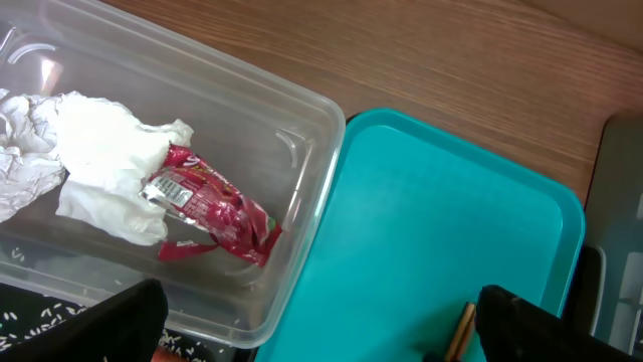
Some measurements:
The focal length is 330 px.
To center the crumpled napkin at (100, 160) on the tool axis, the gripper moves 18 centimetres left and 3 centimetres down.
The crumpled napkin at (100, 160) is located 25 centimetres from the end effector's fingertips.
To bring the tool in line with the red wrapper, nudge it left.
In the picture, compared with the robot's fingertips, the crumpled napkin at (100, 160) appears higher.
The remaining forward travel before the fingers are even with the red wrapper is 15 centimetres.
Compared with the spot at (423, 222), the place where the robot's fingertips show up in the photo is lower.
